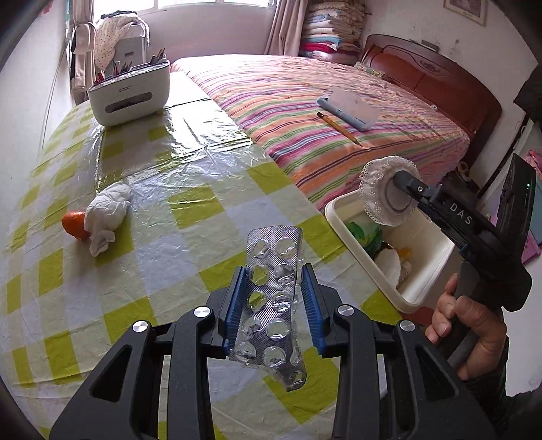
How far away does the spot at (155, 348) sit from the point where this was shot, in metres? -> The camera is 0.059 metres from the spot at (155, 348).
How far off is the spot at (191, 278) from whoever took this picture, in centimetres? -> That's 18.2 centimetres.
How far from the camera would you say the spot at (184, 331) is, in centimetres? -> It's 6.2 centimetres away.
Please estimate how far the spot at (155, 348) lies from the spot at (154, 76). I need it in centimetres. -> approx 47.8 centimetres
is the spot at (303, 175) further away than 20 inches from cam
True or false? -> False.
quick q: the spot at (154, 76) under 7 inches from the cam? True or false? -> False.
